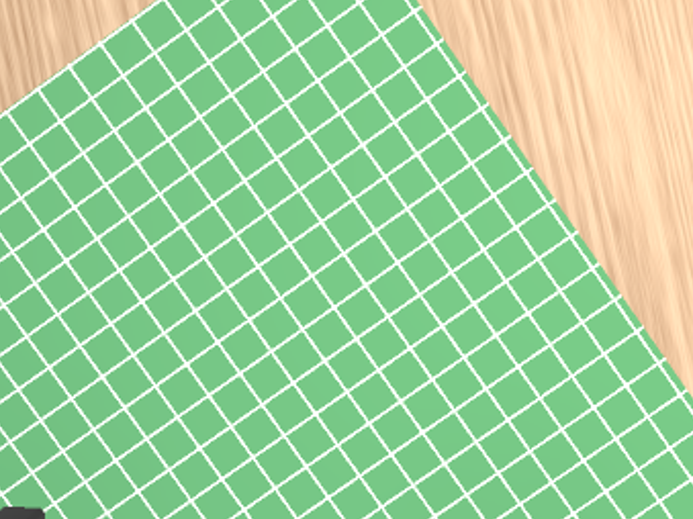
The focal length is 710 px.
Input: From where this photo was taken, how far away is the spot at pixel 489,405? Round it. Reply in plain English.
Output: I'd estimate 0.18 m.
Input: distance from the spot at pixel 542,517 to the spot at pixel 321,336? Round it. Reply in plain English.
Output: Close to 0.07 m.
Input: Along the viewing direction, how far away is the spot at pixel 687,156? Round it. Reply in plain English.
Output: Estimated at 0.18 m.
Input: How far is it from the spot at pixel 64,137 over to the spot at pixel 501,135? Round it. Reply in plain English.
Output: Looks like 0.11 m.
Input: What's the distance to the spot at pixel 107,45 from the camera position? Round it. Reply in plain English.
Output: 0.17 m, roughly.
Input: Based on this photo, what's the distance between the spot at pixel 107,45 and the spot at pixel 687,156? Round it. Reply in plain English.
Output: Estimated: 0.15 m.
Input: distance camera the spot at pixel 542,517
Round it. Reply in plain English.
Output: Somewhere near 0.18 m.
